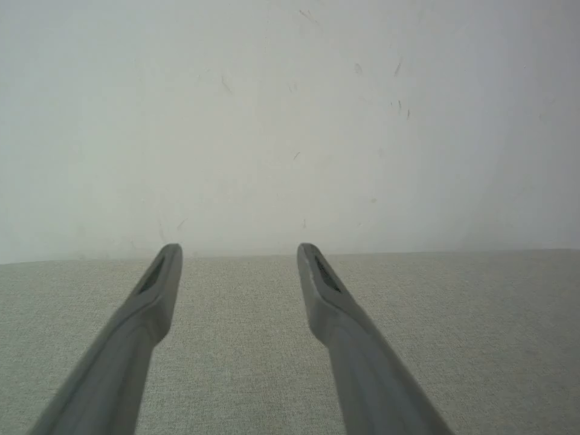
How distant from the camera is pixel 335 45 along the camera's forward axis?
0.451m

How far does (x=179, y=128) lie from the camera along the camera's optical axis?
455mm

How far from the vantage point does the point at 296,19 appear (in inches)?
16.76

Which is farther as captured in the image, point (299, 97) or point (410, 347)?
point (299, 97)

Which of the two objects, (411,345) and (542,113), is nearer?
(411,345)

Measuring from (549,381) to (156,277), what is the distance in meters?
0.331

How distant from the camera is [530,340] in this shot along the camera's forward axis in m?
0.310

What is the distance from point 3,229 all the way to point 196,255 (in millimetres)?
344

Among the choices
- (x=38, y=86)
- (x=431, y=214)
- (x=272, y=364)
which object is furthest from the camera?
(x=431, y=214)

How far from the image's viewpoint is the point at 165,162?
0.473 metres

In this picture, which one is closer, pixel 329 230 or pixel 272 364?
pixel 272 364

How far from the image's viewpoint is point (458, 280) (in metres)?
0.410

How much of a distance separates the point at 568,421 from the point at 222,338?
0.270 m

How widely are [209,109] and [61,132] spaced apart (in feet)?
0.770

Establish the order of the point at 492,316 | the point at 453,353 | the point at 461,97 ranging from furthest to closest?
the point at 461,97 > the point at 492,316 > the point at 453,353

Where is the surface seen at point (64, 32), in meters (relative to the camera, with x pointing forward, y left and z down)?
(0.367, 0.312, -0.260)

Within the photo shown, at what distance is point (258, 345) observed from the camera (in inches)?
10.45

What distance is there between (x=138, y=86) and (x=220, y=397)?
422 mm

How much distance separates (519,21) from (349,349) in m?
0.644

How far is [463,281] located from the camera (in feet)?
1.349

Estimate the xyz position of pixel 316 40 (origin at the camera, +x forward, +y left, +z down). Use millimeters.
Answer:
(443, -39, -262)

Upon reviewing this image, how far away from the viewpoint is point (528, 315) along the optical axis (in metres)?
0.350

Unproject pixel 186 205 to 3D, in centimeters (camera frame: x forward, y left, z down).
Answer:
(51.2, 18.2, -2.0)
